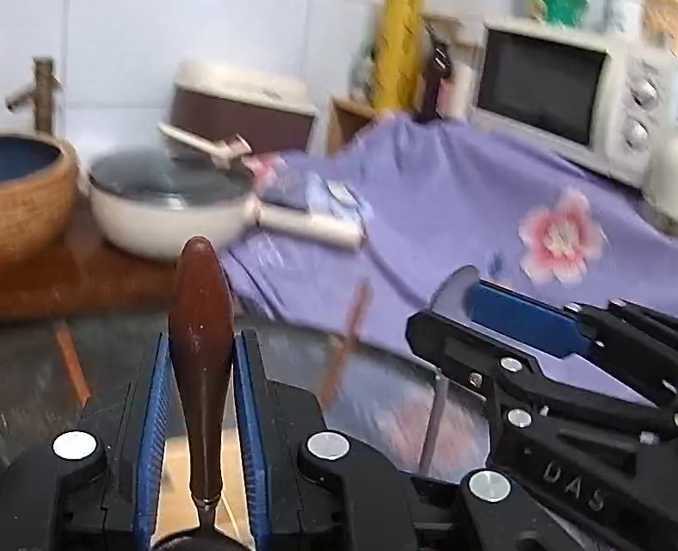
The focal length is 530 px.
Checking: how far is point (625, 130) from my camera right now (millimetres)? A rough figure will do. 830
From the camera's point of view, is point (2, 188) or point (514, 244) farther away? point (514, 244)
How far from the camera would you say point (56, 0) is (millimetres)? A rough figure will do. 848
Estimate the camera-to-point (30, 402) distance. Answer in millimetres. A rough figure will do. 482
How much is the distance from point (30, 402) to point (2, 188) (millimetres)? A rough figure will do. 313
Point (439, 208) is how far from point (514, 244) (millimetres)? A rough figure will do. 177
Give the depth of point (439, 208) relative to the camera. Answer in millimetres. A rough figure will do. 1028
